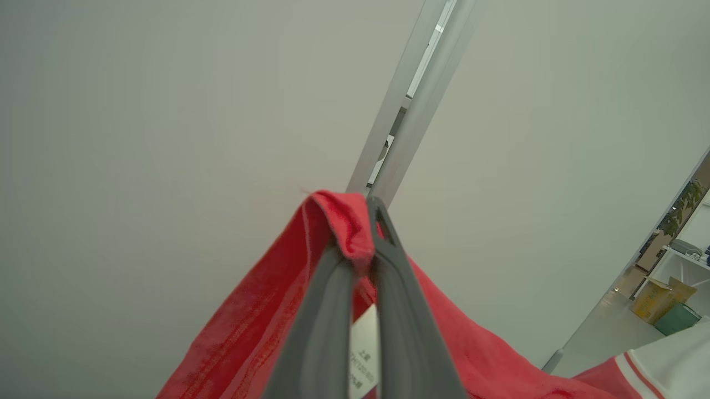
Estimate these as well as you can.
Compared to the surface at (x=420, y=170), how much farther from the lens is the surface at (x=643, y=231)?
Roughly 0.363 m.
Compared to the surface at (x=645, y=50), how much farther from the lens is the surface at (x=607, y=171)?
Roughly 0.165 m.
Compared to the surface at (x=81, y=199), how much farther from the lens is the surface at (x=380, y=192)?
Roughly 0.141 m.
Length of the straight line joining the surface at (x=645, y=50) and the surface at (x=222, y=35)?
Roughly 0.703 m.
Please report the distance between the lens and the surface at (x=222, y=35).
Roughly 0.281 m.
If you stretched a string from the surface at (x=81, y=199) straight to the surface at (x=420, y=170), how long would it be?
Roughly 0.451 m.
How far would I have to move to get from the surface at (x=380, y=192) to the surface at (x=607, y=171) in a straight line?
Roughly 0.598 m.
